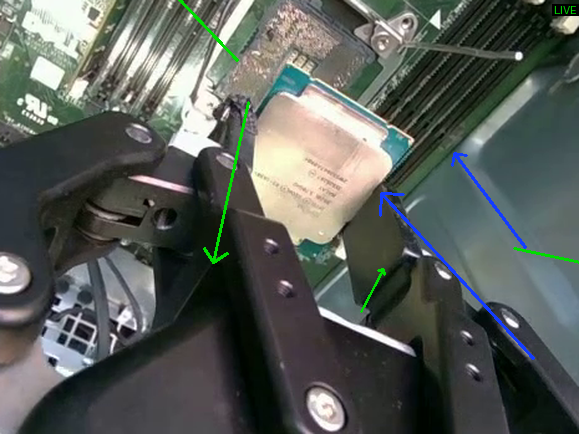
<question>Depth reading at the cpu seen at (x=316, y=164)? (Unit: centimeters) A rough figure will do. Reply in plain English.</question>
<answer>About 15 cm from the camera.</answer>
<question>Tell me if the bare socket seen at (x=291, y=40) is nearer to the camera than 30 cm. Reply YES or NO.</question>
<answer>YES</answer>
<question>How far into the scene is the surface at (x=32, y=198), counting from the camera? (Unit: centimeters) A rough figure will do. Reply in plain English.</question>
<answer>I'd say 8 cm.</answer>
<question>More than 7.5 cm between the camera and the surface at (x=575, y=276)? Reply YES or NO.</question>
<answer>YES</answer>
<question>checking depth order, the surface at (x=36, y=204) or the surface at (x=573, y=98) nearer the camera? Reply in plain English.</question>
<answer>The surface at (x=36, y=204) is nearer the lens.</answer>
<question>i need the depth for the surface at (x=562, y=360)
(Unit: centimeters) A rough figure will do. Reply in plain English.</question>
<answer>15 cm from the camera.</answer>
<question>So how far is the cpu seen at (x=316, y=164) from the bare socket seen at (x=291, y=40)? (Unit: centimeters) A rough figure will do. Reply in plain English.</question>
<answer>It comes to 9 cm.</answer>
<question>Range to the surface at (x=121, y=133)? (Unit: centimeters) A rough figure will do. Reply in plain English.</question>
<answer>Maybe 10 cm.</answer>
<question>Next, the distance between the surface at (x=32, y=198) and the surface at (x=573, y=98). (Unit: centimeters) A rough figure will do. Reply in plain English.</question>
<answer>roughly 21 cm</answer>
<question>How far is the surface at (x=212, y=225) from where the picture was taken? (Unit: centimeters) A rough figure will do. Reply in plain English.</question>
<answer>I'd estimate 10 cm.</answer>
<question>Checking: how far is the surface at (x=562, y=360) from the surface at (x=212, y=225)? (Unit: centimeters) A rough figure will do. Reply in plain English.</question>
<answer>About 12 cm apart.</answer>
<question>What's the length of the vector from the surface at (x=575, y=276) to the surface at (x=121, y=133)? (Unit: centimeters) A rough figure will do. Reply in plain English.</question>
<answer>My estimate is 15 cm.</answer>
